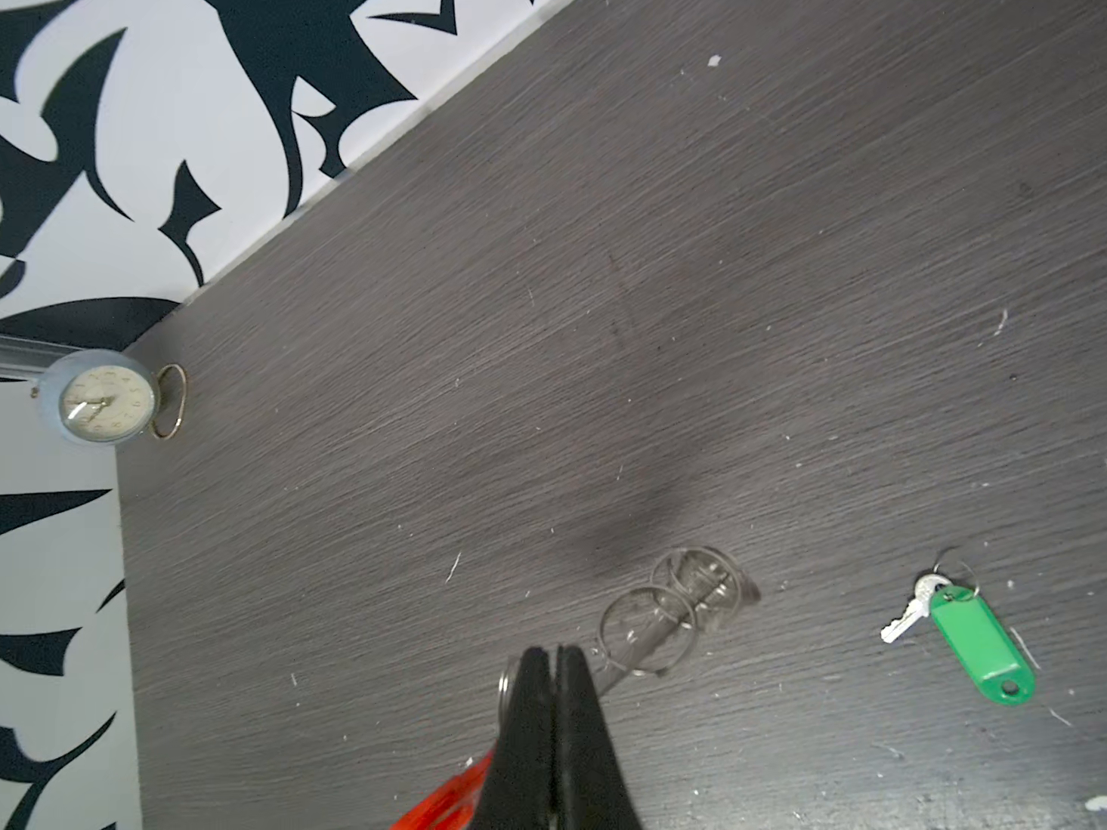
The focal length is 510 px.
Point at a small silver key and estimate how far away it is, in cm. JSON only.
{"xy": [932, 582], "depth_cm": 23.9}
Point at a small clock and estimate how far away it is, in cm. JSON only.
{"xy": [101, 397], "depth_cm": 48.2}
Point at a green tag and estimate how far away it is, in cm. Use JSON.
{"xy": [972, 630], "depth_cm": 23.0}
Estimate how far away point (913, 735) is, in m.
0.237
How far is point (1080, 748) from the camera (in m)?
0.213
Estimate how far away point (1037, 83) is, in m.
0.245
